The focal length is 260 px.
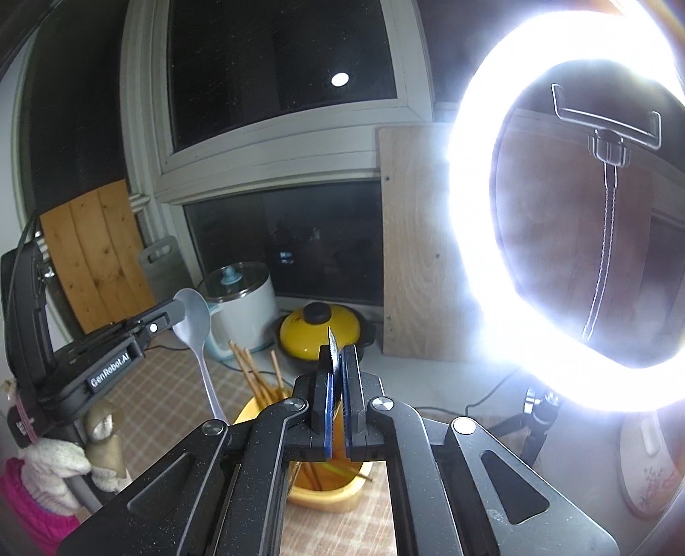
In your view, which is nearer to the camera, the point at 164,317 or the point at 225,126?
the point at 164,317

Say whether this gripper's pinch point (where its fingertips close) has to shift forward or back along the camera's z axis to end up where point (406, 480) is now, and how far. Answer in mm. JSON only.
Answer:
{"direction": "back", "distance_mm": 82}

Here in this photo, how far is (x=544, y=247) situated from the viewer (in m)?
0.319

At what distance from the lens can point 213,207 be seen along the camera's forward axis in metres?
0.644

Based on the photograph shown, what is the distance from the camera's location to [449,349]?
1.487 feet

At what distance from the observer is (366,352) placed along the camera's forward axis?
0.518 metres

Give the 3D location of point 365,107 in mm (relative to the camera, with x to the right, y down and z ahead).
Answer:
(45, -292, 363)

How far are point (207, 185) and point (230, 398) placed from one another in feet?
1.543

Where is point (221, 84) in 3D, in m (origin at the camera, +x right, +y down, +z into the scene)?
(-0.264, -0.454, 0.428)

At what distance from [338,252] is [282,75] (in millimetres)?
406

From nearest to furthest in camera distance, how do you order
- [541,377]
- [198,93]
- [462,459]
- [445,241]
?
1. [462,459]
2. [541,377]
3. [445,241]
4. [198,93]

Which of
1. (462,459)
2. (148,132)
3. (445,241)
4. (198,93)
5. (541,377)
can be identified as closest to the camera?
(462,459)

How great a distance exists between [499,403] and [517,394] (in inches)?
1.79

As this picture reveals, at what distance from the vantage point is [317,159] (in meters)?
0.432

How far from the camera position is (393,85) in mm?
346

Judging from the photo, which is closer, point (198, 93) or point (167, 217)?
point (198, 93)

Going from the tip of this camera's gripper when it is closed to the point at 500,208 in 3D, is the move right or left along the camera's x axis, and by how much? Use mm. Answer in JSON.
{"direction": "right", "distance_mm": 115}

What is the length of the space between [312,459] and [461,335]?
1.432 feet

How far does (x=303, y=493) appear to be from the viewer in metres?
0.170

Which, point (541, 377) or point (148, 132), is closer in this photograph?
point (541, 377)

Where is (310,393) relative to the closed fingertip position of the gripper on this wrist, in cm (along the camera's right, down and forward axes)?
(-1.1, 0.3, -4.1)

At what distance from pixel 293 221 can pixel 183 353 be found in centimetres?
42.0

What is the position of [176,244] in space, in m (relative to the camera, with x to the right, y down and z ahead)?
(-0.491, -0.121, 0.689)

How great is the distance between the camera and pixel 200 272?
0.769m

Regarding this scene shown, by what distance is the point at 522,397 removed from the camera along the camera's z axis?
0.348 metres

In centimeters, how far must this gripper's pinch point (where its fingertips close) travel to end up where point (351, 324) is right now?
33.8

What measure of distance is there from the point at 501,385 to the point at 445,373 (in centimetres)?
11.3
